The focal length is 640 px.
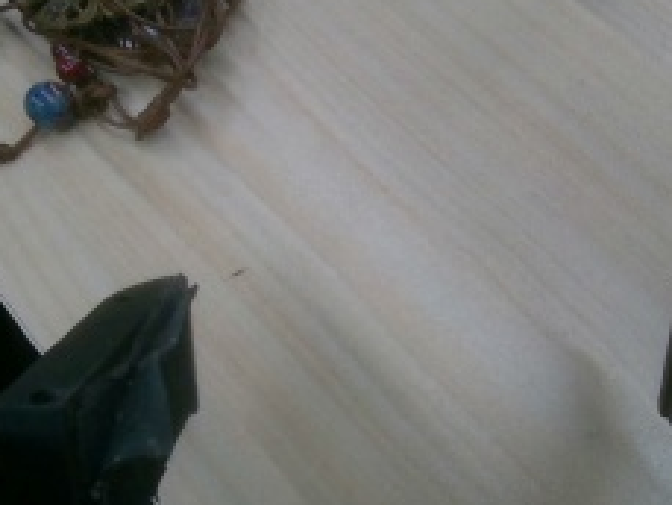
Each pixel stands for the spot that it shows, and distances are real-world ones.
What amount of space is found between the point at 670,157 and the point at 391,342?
7.1 cm

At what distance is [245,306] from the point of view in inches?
4.95

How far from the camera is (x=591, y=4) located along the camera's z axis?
0.475 feet

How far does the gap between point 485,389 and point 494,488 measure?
18mm

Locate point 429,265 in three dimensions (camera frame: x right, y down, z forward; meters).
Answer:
(0.019, 0.003, 0.126)

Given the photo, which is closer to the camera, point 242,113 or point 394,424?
point 394,424

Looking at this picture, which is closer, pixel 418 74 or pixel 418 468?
pixel 418 468

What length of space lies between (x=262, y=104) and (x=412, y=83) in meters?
0.03

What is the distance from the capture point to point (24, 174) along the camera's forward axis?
0.14 meters

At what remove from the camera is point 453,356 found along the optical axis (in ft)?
0.39

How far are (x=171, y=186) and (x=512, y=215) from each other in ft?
0.23

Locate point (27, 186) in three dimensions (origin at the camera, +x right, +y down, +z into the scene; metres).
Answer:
(-0.065, -0.014, 0.138)

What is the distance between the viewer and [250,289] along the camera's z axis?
12.7 centimetres

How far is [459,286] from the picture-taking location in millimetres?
124

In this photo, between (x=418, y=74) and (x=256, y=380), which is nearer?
(x=256, y=380)

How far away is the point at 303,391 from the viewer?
0.12 metres

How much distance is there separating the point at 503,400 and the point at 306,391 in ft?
0.12

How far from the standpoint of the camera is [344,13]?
148mm

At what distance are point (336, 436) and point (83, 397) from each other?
0.06 meters

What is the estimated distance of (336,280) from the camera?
0.415 feet

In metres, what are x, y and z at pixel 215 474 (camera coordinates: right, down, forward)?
(-0.022, 0.040, 0.115)
